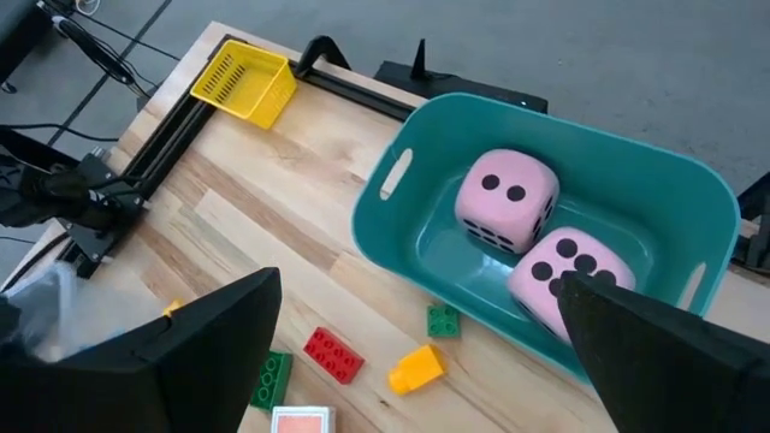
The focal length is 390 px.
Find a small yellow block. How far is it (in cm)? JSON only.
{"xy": [421, 367], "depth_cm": 39.0}
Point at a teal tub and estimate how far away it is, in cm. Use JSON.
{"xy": [645, 199], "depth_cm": 35.4}
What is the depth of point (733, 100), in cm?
123.9
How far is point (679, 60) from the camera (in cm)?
134.2
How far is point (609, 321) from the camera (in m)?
0.086
